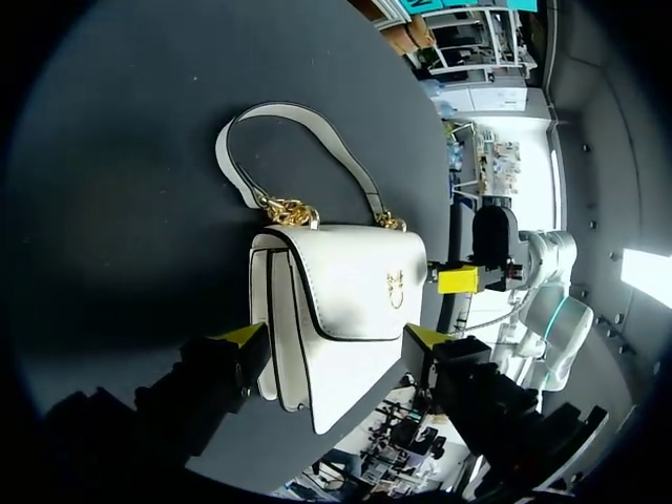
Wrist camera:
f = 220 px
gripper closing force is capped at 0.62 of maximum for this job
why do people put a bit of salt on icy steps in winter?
salt lowers the freezing point of water, so it helps the ice melt.
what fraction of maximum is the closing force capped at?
0.62 of maximum
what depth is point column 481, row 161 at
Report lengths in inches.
151
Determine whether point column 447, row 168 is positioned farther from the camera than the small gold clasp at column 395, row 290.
yes
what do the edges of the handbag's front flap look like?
the white flap is trimmed with a thin dark edge.
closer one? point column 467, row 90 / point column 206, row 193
point column 206, row 193
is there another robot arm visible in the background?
yes, there's a white robot arm off to the right.
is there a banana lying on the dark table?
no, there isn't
